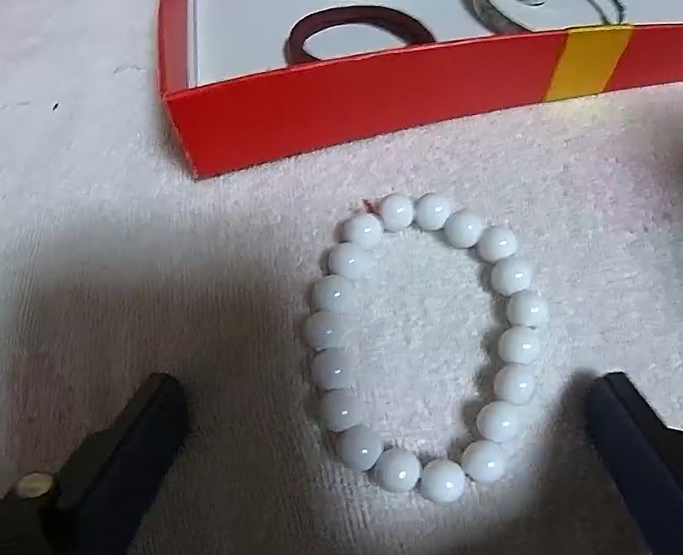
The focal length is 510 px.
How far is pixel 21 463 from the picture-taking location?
10.7 cm

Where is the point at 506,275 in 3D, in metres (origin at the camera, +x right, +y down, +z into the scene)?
(0.040, 0.000, 0.120)

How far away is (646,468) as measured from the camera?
0.244ft

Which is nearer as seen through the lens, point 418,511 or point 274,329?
point 418,511

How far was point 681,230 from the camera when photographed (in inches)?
4.79

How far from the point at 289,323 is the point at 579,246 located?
77 mm

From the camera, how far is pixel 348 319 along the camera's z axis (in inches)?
4.73

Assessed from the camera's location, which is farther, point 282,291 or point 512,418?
point 282,291

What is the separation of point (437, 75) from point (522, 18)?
73 millimetres

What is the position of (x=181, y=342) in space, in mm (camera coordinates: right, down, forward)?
(-40, 16, 121)

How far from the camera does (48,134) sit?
0.548 feet

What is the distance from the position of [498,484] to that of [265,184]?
10.0 centimetres

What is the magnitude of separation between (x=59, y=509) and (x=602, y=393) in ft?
0.346

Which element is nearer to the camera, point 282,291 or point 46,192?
point 282,291

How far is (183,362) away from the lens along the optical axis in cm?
11.9

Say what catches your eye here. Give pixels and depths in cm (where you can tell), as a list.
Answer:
- red box (467,107): 14.3 cm
- white bead bracelet (426,343)

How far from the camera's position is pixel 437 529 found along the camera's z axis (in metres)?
0.096

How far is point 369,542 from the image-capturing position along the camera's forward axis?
9.6 cm
